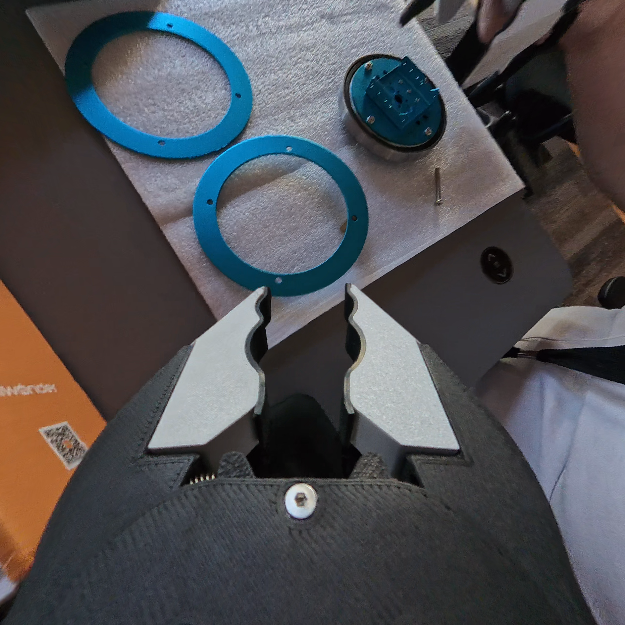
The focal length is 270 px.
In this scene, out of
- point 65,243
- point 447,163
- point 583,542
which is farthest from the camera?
point 447,163

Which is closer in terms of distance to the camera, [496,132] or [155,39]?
[155,39]

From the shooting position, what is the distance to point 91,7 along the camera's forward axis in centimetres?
18.9

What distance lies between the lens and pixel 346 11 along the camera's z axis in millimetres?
248

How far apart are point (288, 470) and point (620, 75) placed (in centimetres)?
43.5

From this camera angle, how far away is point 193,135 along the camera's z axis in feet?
0.627

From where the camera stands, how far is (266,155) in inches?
7.93

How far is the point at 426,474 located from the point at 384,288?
16.6cm

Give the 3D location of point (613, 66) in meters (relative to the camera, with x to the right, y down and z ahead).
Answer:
(0.272, -0.222, 0.247)

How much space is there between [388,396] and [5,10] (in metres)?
0.329

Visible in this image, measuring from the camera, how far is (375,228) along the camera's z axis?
0.215 metres

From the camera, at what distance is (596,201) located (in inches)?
56.23

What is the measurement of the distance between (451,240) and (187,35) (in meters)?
0.262

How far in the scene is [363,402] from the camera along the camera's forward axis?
7.3 cm

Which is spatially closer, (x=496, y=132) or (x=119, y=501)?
(x=119, y=501)

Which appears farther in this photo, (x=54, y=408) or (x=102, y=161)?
(x=102, y=161)

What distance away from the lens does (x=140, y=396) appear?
7.5 cm

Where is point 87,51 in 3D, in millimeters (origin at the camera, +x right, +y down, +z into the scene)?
(-152, -177, 181)

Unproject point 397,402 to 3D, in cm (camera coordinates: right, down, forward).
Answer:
(2.3, 2.4, 7.3)

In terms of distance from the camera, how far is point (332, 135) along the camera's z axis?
22.1 cm

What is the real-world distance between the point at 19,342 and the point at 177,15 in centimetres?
25.5

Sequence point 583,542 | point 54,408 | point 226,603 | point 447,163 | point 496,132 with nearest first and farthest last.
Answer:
1. point 226,603
2. point 54,408
3. point 583,542
4. point 447,163
5. point 496,132

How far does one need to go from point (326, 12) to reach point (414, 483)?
1.169 ft
